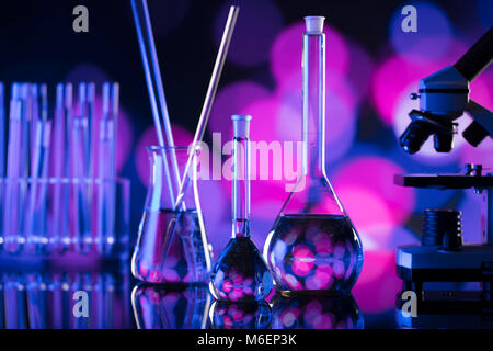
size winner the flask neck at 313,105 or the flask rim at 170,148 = The flask neck.
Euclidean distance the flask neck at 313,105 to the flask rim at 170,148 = 12cm.
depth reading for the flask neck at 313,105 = 82cm.
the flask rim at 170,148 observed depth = 84cm.
